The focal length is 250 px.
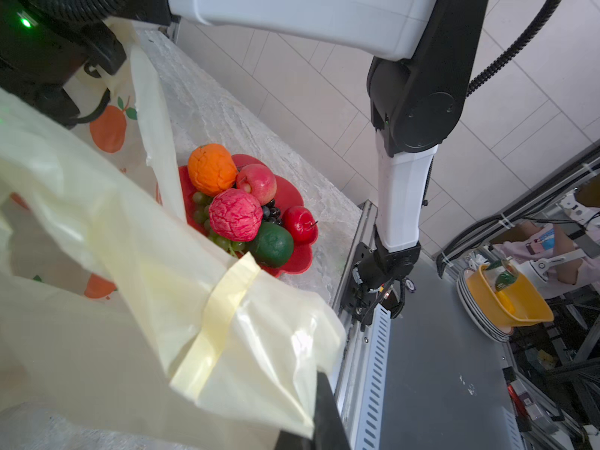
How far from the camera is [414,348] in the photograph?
497mm

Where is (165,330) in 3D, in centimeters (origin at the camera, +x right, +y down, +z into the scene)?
(-3.4, 2.5, 6.3)

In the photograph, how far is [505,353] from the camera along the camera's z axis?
2.246 ft

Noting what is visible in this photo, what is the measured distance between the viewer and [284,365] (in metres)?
0.064

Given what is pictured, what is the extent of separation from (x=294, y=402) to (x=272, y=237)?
31.5cm

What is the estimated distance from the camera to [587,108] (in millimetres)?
515

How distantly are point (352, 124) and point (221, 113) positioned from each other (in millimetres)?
342

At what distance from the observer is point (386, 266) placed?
45.9 centimetres

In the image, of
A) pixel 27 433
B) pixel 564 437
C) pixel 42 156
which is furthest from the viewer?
pixel 564 437

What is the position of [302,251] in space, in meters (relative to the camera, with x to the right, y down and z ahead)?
(0.004, 0.045, 0.431)

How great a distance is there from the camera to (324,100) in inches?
27.50

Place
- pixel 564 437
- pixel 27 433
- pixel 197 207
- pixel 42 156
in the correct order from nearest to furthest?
pixel 42 156 < pixel 27 433 < pixel 197 207 < pixel 564 437

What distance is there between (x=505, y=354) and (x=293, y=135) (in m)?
0.859

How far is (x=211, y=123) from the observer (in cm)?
56.8

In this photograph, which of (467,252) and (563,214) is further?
(467,252)

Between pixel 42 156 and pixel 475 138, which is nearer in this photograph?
pixel 42 156

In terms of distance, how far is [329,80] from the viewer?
0.672 metres

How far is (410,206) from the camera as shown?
0.348m

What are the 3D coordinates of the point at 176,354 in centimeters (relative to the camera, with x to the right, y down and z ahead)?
(-3.1, 3.0, 6.3)

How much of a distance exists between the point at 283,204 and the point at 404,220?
23.4 centimetres

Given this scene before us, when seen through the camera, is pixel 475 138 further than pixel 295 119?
No

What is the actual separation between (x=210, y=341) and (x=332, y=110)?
724 millimetres

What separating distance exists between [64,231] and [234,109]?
65.2cm
